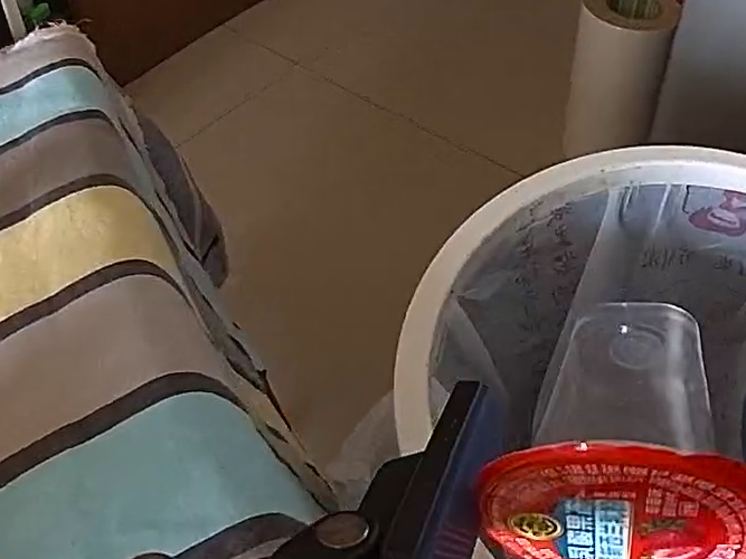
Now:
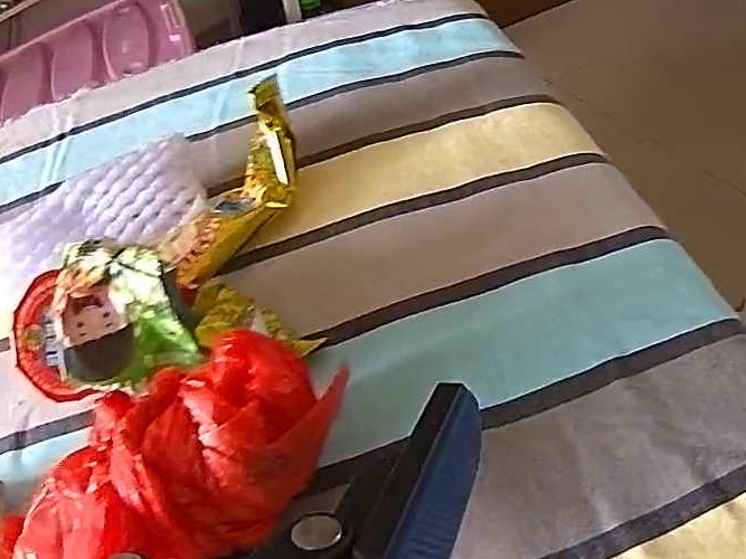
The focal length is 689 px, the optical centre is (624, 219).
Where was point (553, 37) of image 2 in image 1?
[302, 12]
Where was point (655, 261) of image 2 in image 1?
[169, 432]
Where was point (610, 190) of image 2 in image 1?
[136, 320]
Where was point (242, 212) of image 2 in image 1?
out of view
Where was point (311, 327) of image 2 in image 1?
out of view
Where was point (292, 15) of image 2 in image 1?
[17, 34]
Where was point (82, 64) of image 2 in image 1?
out of view
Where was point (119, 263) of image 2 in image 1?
out of view
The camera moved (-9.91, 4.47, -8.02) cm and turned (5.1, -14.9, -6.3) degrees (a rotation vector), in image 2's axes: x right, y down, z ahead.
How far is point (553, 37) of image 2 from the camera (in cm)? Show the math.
Same point in image 1: (302, 12)
Lens distortion: too large to triangulate
Estimated depth ≈ 140.2 cm
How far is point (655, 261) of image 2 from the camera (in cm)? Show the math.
Same point in image 1: (169, 432)
Lens distortion: too large to triangulate
Estimated depth ≈ 25.2 cm
